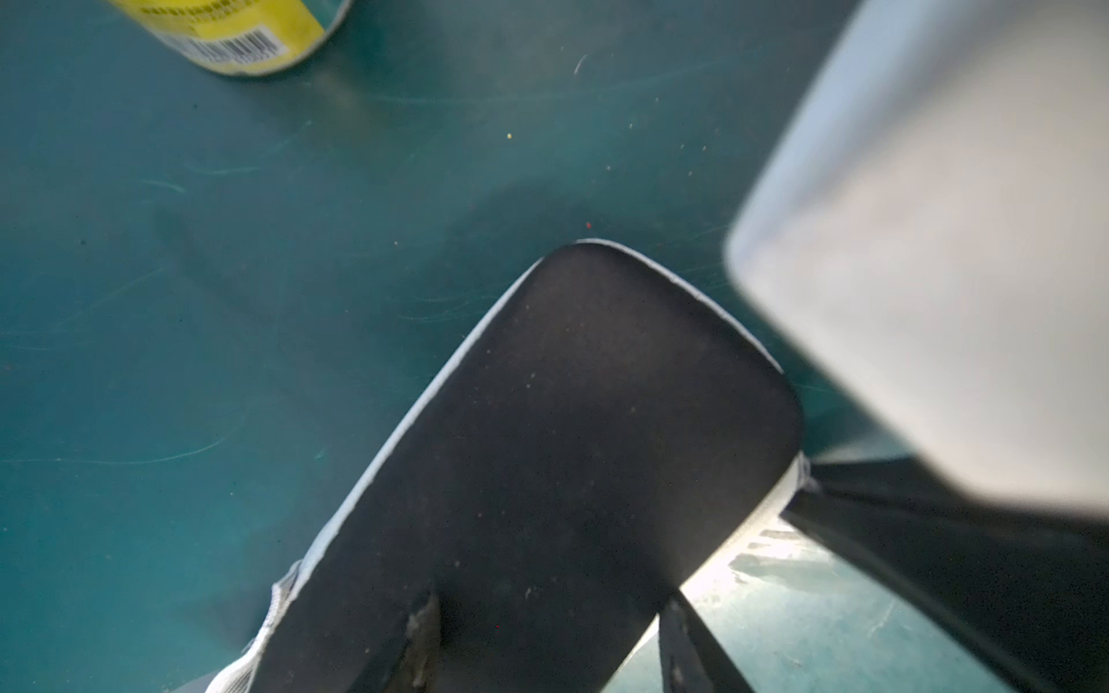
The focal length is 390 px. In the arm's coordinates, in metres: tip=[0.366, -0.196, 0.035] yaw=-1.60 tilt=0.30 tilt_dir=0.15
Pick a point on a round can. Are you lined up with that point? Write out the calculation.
Round can: pixel (241, 30)
Spot straight below the gripper: (548, 588)
Error right in the image ≈ -0.072 m
Error up in the image ≈ 0.124 m
Image right, in the arm's axes = (cos(yaw), sin(yaw)) = (cos(-1.60), sin(-1.60)) = (-0.029, -1.000)
Image up, in the arm's axes = (-sin(yaw), cos(yaw)) = (1.000, -0.029)
Move = error right · image right + error up · image up = -0.072 · (-0.029, -1.000) + 0.124 · (1.000, -0.029) = (0.126, 0.068) m
Goal = tip + move = (0.366, -0.196) + (0.126, 0.068) = (0.492, -0.128) m
Distance to move = √(0.126² + 0.068²) = 0.143 m
Lined up (within 0.02 m)? 0.143 ≥ 0.02, so no
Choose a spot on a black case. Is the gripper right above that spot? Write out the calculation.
Black case: pixel (570, 391)
Spot straight below the gripper: (548, 588)
Error right in the image ≈ 0.005 m
Error up in the image ≈ 0.045 m
Image right, in the arm's axes = (cos(yaw), sin(yaw)) = (cos(-1.60), sin(-1.60)) = (-0.029, -1.000)
Image up, in the arm's axes = (-sin(yaw), cos(yaw)) = (1.000, -0.029)
Move = error right · image right + error up · image up = 0.005 · (-0.029, -1.000) + 0.045 · (1.000, -0.029) = (0.045, -0.006) m
Goal = tip + move = (0.366, -0.196) + (0.045, -0.006) = (0.411, -0.202) m
Distance to move = √(0.045² + (-0.006)²) = 0.045 m
Lined up (within 0.02 m)? 0.045 ≥ 0.02, so no
